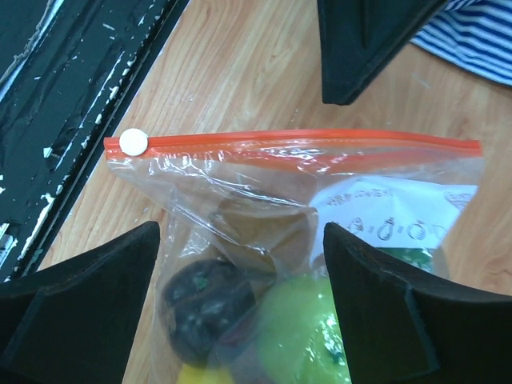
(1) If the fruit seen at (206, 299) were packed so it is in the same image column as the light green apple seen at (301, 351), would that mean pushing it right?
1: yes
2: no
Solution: 1
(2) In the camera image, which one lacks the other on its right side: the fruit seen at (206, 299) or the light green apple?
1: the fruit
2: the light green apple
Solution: 2
